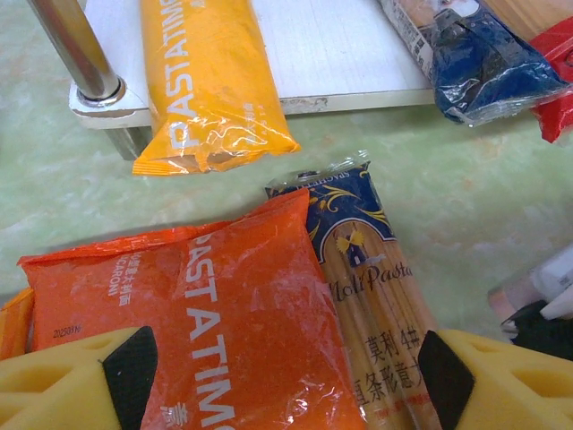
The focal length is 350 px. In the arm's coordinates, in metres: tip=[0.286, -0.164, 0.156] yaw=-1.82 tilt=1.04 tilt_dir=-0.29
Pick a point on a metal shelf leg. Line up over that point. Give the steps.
Metal shelf leg: at (76, 46)
Where the gripper would land: (278, 364)
Error right in the image ≈ -0.118 m
Error up in the image ≈ 0.155 m
Image right, in the arm's axes = (cos(yaw), sin(yaw)) = (cos(-1.82), sin(-1.82)) = (-0.247, -0.969)
Image up, in the arm's axes = (-sin(yaw), cos(yaw)) = (0.969, -0.247)
Move = error right * image right + error up * image up = -0.118 * (-0.247, -0.969) + 0.155 * (0.969, -0.247) = (0.179, 0.076) m
New position = tip + move = (0.286, -0.164) + (0.179, 0.076) = (0.465, -0.088) m
Distance to move = sqrt(0.179^2 + 0.076^2) = 0.194 m
Lined up before the move (within 0.02 m)? 0.194 >= 0.02, so no
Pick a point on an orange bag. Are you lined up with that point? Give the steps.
Orange bag: at (225, 313)
Where the gripper would land: (278, 364)
Error right in the image ≈ -0.026 m
Error up in the image ≈ 0.022 m
Image right, in the arm's axes = (cos(yaw), sin(yaw)) = (cos(-1.82), sin(-1.82)) = (-0.247, -0.969)
Image up, in the arm's axes = (-sin(yaw), cos(yaw)) = (0.969, -0.247)
Move = error right * image right + error up * image up = -0.026 * (-0.247, -0.969) + 0.022 * (0.969, -0.247) = (0.028, 0.020) m
New position = tip + move = (0.286, -0.164) + (0.028, 0.020) = (0.314, -0.144) m
Distance to move = sqrt(0.028^2 + 0.020^2) = 0.034 m
Lined up (within 0.02 m)? 0.034 >= 0.02, so no
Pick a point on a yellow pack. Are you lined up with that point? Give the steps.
Yellow pack: at (207, 81)
Where the gripper would land: (278, 364)
Error right in the image ≈ -0.045 m
Error up in the image ≈ 0.139 m
Image right, in the arm's axes = (cos(yaw), sin(yaw)) = (cos(-1.82), sin(-1.82)) = (-0.247, -0.969)
Image up, in the arm's axes = (-sin(yaw), cos(yaw)) = (0.969, -0.247)
Move = error right * image right + error up * image up = -0.045 * (-0.247, -0.969) + 0.139 * (0.969, -0.247) = (0.146, 0.009) m
New position = tip + move = (0.286, -0.164) + (0.146, 0.009) = (0.432, -0.155) m
Distance to move = sqrt(0.146^2 + 0.009^2) = 0.146 m
Lined up (within 0.02 m)? 0.146 >= 0.02, so no
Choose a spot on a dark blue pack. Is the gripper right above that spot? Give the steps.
Dark blue pack: at (483, 63)
Where the gripper would land: (278, 364)
Error right in the image ≈ 0.120 m
Error up in the image ≈ 0.167 m
Image right, in the arm's axes = (cos(yaw), sin(yaw)) = (cos(-1.82), sin(-1.82)) = (-0.247, -0.969)
Image up, in the arm's axes = (-sin(yaw), cos(yaw)) = (0.969, -0.247)
Move = error right * image right + error up * image up = 0.120 * (-0.247, -0.969) + 0.167 * (0.969, -0.247) = (0.132, -0.158) m
New position = tip + move = (0.286, -0.164) + (0.132, -0.158) = (0.418, -0.322) m
Distance to move = sqrt(0.132^2 + (-0.158)^2) = 0.206 m
Lined up (within 0.02 m)? 0.206 >= 0.02, so no
